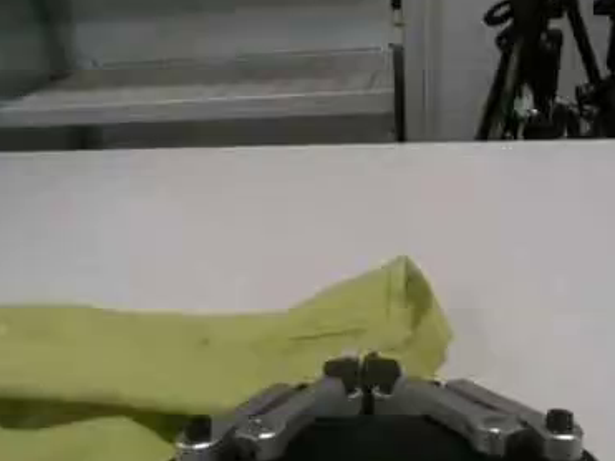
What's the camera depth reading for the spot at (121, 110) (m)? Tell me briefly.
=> The distance from the camera to the spot at (121, 110) is 1.14 m.
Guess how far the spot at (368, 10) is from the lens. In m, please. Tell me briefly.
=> The depth of the spot at (368, 10) is 1.28 m.
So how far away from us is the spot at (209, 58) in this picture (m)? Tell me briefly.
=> The depth of the spot at (209, 58) is 1.42 m.
